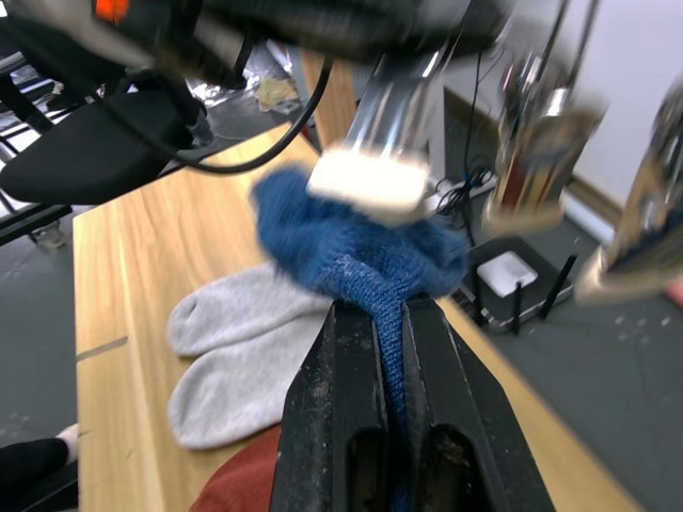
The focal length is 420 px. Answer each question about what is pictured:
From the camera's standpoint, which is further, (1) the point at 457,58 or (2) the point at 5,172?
(2) the point at 5,172

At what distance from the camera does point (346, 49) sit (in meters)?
0.103

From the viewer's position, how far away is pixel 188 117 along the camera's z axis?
3.767ft

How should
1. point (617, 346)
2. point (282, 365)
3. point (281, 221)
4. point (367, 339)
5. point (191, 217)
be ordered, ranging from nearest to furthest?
point (367, 339) < point (281, 221) < point (282, 365) < point (191, 217) < point (617, 346)

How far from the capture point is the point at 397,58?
0.101 metres

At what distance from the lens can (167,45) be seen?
119mm

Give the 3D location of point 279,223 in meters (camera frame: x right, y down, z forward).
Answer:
(-0.015, -0.007, 0.098)

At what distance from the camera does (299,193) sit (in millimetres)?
97

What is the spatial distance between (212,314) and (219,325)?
13mm

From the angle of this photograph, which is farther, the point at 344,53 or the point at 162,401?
the point at 162,401

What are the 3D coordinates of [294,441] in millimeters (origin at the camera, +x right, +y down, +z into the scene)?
(-7, 27, 59)

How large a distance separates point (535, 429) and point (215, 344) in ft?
0.773

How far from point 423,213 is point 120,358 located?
0.345 m

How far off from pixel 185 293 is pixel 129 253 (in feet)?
0.345

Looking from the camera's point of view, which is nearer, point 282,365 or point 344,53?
point 344,53

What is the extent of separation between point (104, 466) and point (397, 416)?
0.312 m

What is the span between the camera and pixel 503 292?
100.8 centimetres

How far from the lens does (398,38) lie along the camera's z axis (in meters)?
0.097

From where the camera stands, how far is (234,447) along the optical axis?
282 mm

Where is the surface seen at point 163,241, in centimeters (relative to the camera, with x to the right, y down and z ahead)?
(-19.0, -1.3, 44.5)

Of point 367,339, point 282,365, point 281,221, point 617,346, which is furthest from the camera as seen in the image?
point 617,346

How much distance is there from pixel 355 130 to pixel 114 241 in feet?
1.456

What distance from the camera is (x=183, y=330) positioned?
34.5cm
